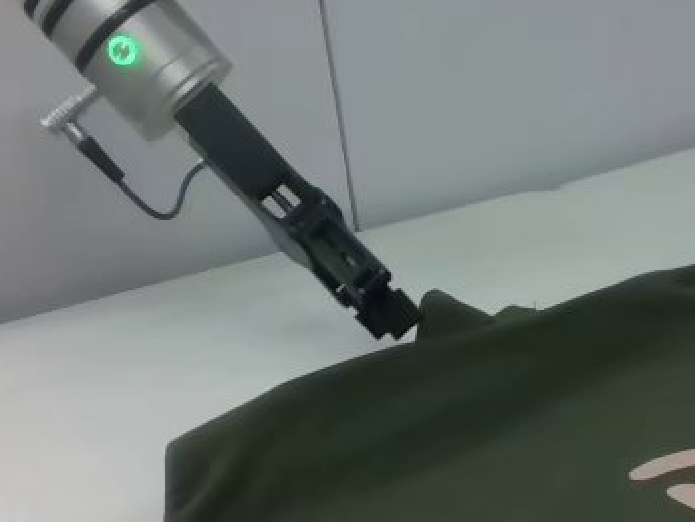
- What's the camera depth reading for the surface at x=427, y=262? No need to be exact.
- approx. 80 centimeters
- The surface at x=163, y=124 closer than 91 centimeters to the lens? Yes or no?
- yes
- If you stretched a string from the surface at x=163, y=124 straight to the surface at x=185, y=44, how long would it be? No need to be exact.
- approx. 4 centimeters
